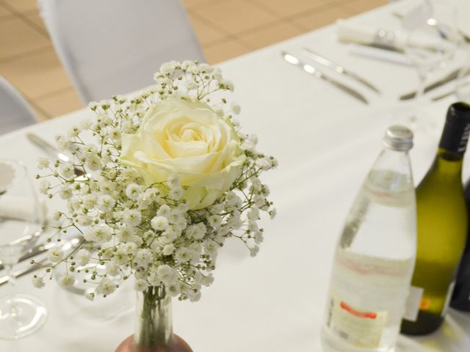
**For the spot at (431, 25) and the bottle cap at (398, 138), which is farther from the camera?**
spot at (431, 25)

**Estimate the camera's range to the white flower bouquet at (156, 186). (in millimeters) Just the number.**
1008

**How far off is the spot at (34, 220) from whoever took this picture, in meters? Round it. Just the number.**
1.25

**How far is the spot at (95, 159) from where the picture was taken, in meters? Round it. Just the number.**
1.03

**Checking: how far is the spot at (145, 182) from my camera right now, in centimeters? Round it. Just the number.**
102

